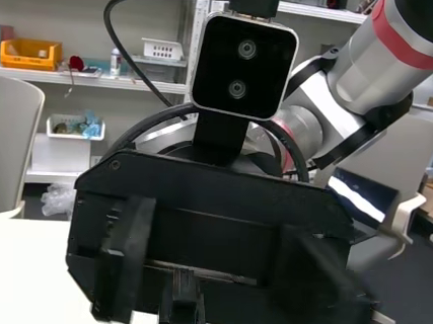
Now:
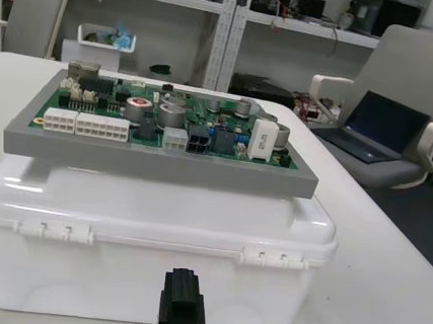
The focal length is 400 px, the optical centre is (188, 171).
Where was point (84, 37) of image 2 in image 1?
[53, 129]
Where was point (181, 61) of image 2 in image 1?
hidden
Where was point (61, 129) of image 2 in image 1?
out of view
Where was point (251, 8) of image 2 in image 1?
hidden
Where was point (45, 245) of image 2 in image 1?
out of view
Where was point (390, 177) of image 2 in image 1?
[371, 259]
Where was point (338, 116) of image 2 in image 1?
hidden
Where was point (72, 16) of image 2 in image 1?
hidden
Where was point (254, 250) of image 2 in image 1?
out of view
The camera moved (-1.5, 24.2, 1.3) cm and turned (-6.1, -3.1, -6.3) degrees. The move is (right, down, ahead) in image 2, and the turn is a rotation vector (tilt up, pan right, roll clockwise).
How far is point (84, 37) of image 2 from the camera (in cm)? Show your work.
In image 1: (53, 129)
Lens distortion: small
With the camera's turn undone = (53, 129) rotated by (6.1, 3.1, 6.3) degrees = (82, 73)
Parallax in y = 73 − 37 = 36 px
Pixels from centre = 73 − 171 = -98 px
Depth = (focal length × move down − pixels from centre × move ahead) ÷ parallax = (400 × 24.2 − (-98) × 1.3) ÷ 36 = (9680 − (-127.4)) ÷ 36 = 9807.4 ÷ 36 = 272.4 cm
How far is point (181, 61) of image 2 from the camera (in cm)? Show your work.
In image 1: hidden, so can't triangulate
Depth ≈ 305.7 cm
